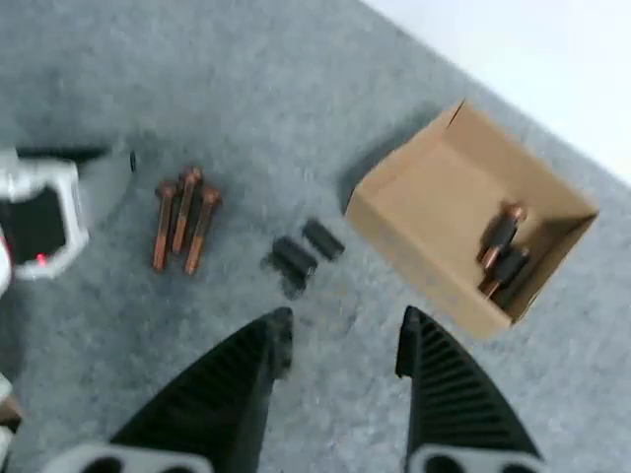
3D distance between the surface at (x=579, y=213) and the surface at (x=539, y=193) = 1.5 inches
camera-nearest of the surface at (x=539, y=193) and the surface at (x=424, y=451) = the surface at (x=424, y=451)
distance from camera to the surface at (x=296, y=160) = 16.1 inches
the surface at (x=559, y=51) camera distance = 17.1 inches
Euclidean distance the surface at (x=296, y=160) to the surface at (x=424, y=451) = 13.9 inches
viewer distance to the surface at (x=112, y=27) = 17.5 inches
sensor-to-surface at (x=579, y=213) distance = 15.5 inches
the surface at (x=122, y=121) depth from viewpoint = 15.7 inches
